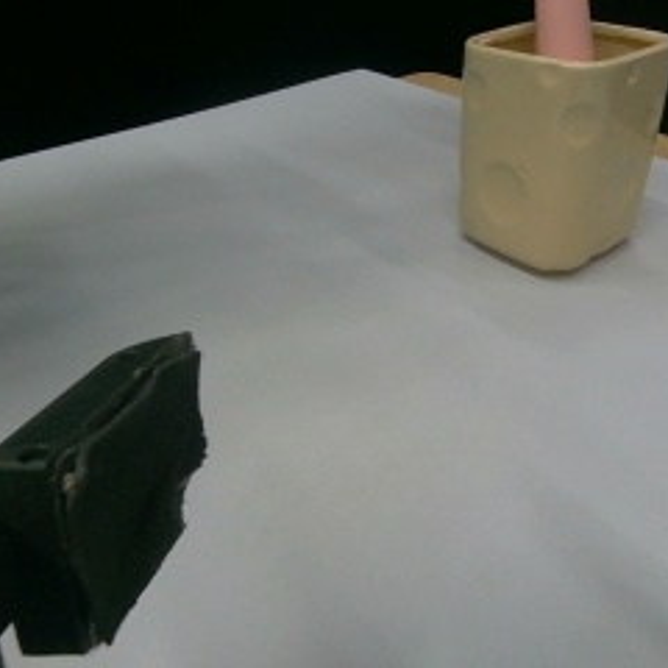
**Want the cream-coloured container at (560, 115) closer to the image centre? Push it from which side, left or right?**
right

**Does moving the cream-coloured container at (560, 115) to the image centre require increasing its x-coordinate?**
no

